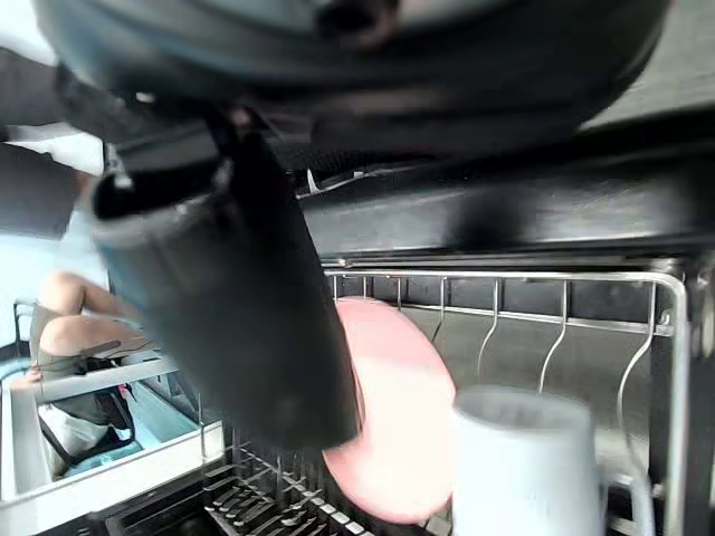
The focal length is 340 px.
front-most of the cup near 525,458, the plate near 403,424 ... the cup
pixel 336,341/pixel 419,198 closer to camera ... pixel 336,341
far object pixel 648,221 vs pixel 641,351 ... pixel 641,351
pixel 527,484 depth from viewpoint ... 16.0 cm
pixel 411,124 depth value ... 10.1 cm
